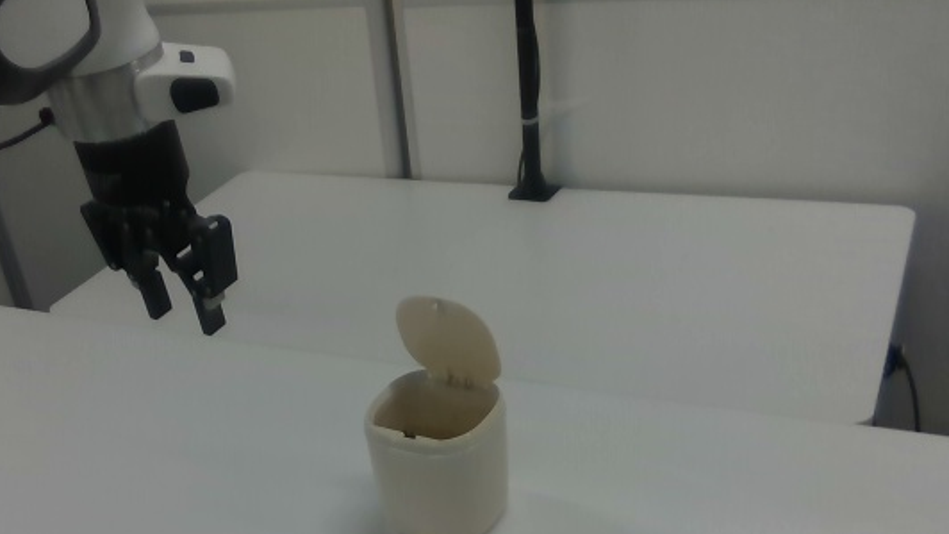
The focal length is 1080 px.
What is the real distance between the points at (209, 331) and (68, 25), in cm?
27.3
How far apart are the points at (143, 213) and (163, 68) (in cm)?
12.0
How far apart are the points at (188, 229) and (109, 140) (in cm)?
8.6
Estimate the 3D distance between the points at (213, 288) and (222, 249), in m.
0.031
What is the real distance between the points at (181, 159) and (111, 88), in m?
0.084
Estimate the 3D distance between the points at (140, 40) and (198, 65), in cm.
4.4
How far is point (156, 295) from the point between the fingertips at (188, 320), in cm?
3.4
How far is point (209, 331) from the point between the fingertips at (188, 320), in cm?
3.6
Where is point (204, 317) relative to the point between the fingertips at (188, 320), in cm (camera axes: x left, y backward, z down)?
-1.9, 3.5, 0.0
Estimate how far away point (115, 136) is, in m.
0.751
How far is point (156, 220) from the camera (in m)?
0.819
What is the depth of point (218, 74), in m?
0.752
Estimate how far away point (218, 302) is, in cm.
86.1
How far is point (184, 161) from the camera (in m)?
0.808
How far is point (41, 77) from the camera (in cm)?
66.5
